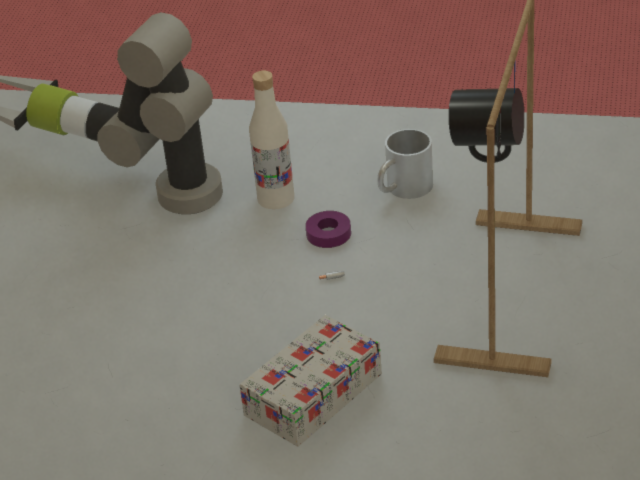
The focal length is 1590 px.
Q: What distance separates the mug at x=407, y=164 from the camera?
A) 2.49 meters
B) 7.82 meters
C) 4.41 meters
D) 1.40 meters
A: A)
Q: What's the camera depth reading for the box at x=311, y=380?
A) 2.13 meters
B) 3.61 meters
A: A)
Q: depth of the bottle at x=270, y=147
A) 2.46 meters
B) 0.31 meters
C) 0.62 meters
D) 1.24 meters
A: A)
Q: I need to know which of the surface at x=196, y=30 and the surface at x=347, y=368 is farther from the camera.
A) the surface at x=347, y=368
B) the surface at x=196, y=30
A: B)
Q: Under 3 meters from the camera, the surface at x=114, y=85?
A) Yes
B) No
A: B)
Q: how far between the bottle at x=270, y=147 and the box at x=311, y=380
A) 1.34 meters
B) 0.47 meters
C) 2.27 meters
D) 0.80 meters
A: B)
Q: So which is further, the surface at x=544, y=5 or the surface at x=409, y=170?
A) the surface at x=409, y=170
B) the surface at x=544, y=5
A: B)
